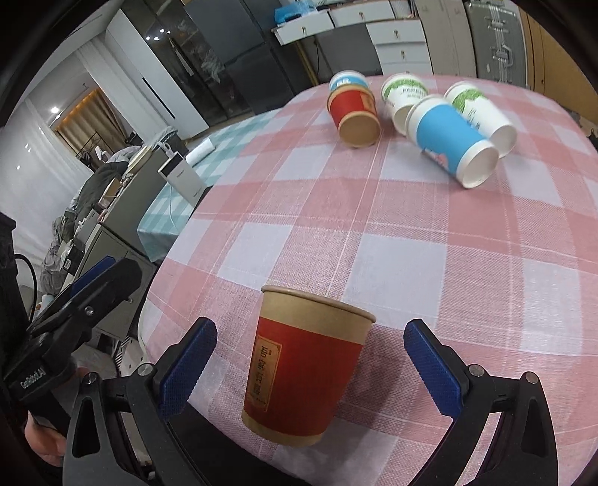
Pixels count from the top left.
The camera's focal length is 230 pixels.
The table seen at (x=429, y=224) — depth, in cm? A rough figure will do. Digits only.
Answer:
18
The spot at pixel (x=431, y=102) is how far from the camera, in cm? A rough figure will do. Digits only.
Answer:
17
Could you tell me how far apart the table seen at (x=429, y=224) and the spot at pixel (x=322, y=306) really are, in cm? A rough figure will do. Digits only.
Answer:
13
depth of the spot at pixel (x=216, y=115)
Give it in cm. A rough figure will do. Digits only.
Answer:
208
